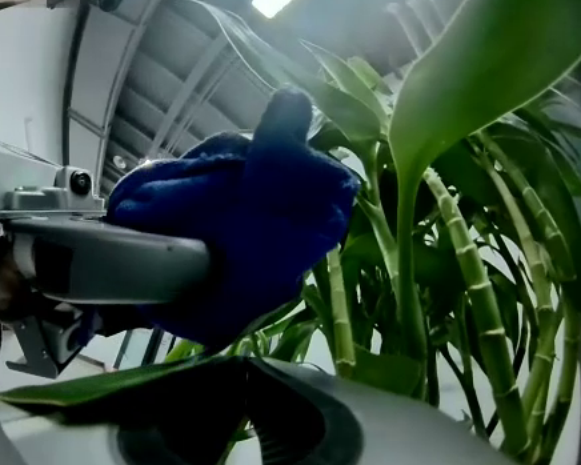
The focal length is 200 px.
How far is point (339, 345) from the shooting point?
0.455 ft

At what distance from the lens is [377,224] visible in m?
0.197

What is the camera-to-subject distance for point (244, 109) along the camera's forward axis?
1907mm

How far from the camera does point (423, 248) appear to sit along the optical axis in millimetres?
235

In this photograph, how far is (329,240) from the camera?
0.319 feet

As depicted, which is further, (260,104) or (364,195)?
(260,104)

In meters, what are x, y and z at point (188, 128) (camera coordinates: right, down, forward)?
(-1.129, -1.253, 2.040)

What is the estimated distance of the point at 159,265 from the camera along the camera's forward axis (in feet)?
0.268

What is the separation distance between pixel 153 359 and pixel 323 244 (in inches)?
94.88

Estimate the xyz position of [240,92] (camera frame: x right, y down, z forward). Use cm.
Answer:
(-43.4, -139.8, 176.7)

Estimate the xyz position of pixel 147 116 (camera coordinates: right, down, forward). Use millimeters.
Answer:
(-1628, -1465, 1883)

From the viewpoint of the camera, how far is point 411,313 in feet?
0.447

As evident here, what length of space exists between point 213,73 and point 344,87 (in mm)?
2073

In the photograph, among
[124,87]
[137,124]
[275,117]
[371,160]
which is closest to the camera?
[275,117]

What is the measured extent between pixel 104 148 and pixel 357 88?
309.2cm

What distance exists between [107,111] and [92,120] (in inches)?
12.33

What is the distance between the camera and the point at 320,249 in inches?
3.86

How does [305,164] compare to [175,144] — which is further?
[175,144]

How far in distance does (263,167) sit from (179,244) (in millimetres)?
54

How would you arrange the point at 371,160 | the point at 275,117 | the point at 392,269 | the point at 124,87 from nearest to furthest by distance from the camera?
the point at 275,117 → the point at 392,269 → the point at 371,160 → the point at 124,87

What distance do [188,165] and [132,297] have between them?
76 millimetres

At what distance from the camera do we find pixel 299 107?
0.081 meters

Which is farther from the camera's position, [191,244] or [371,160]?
[371,160]
